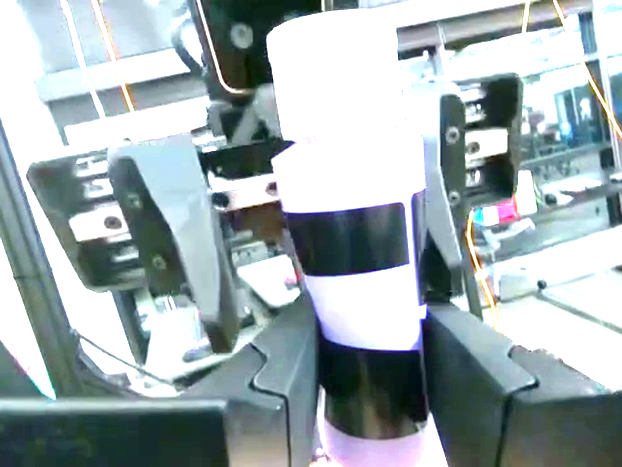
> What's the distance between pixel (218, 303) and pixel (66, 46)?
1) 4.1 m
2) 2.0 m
1)
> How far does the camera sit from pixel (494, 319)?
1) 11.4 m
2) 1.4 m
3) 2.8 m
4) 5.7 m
3)
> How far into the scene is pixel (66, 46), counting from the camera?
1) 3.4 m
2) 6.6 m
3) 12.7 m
1)
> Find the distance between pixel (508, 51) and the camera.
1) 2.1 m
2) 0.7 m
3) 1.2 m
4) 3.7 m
4)
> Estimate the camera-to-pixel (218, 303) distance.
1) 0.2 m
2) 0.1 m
2)
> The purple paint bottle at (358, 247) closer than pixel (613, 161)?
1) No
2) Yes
2)
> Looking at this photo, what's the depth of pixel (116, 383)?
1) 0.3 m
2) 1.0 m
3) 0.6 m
3)
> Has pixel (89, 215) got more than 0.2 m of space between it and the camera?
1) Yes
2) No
2)
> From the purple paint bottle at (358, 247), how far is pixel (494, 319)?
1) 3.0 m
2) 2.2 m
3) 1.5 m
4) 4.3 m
1)
